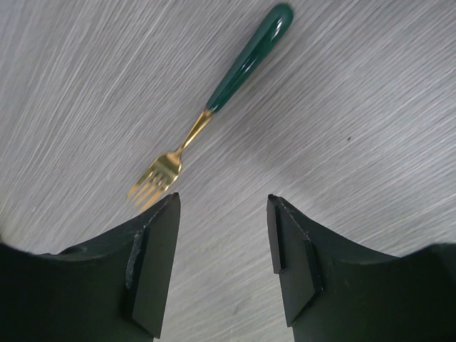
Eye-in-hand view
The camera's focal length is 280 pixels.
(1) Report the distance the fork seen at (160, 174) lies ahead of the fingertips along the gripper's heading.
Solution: The axial distance from the jaws to the fork seen at (160, 174) is 0.072 metres.
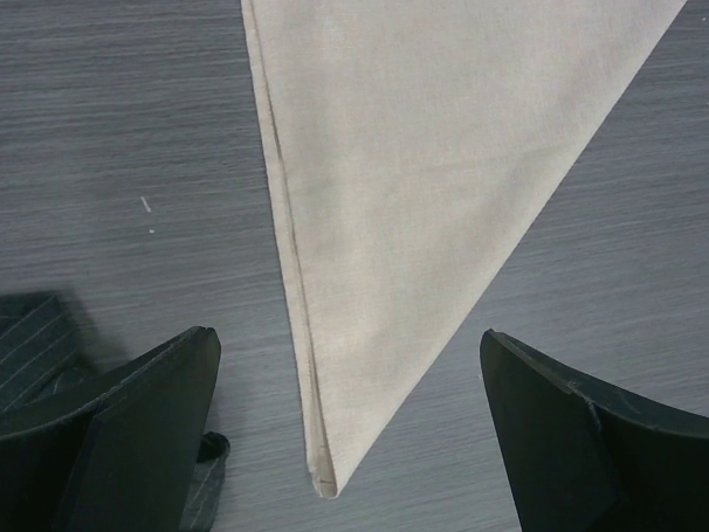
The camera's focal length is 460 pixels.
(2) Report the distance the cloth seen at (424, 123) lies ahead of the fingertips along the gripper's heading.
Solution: The axial distance from the jaws to the cloth seen at (424, 123) is 0.214 metres.
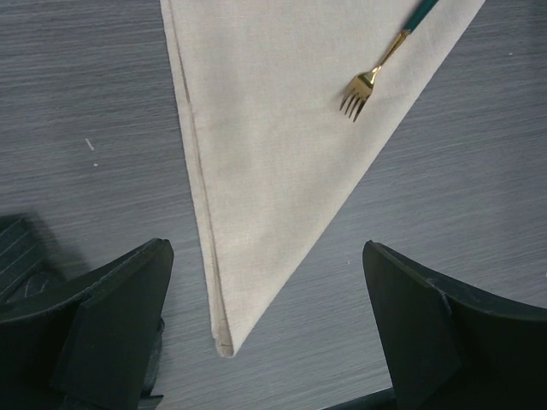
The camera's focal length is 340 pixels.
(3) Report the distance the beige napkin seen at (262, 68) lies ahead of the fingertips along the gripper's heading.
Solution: The axial distance from the jaws to the beige napkin seen at (262, 68) is 0.211 metres.
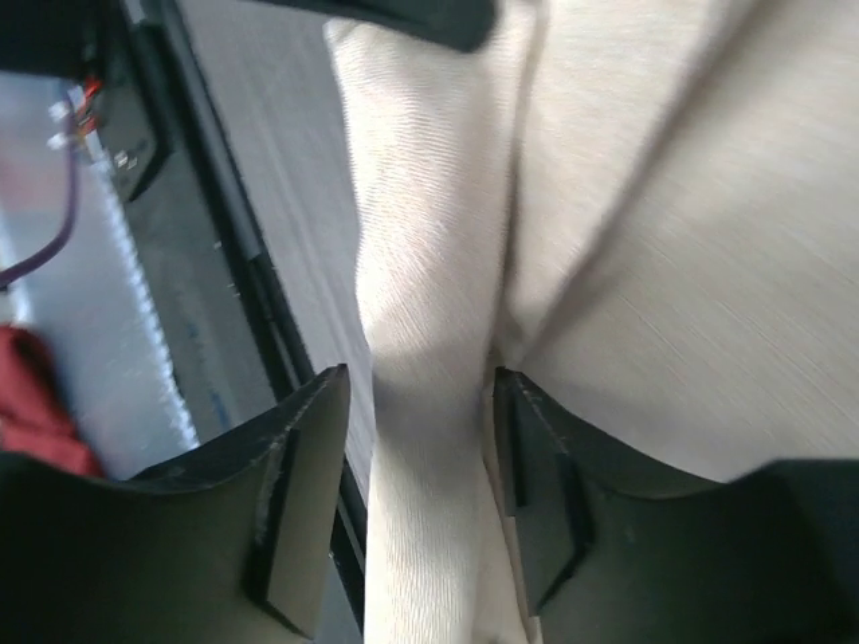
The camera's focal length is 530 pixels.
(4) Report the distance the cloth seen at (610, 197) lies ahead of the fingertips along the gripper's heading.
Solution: The axial distance from the jaws to the cloth seen at (610, 197) is 0.024 metres.
